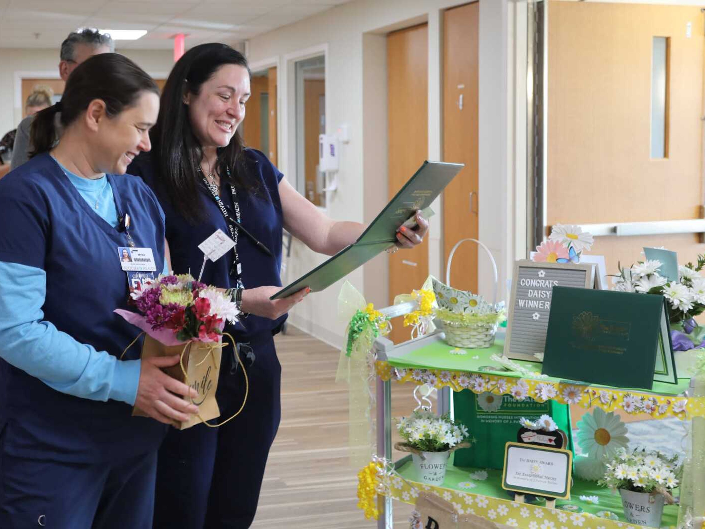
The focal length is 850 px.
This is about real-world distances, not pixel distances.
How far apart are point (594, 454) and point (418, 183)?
3.25 ft

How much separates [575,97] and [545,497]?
260 centimetres

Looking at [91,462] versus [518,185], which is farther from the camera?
[518,185]

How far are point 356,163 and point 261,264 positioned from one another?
4.16m

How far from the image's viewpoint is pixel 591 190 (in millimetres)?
4346

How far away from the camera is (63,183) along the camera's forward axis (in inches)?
61.4

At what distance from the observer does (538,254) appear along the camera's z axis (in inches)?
89.1

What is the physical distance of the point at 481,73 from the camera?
4.60 meters

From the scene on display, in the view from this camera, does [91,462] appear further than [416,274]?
No

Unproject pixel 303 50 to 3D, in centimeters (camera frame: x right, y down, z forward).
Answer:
(-40, -177, 702)

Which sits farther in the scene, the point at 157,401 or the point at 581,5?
the point at 581,5

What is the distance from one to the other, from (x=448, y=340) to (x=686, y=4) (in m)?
2.93

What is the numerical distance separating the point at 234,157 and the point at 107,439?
0.83 meters

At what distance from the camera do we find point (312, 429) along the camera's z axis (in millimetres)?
4602

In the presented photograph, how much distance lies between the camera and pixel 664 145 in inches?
178

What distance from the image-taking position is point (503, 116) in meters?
4.29

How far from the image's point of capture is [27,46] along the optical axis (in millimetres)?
9070

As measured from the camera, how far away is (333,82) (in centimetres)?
654

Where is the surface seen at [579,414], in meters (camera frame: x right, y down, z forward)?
(1.13, 0.75, 4.25)

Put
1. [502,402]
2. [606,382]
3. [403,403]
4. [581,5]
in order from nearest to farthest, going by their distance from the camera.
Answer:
[606,382], [502,402], [581,5], [403,403]

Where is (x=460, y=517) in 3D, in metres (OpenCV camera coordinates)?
(0.27, 0.64, 2.16)

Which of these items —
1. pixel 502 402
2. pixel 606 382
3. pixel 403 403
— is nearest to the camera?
pixel 606 382

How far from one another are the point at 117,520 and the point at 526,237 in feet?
10.0
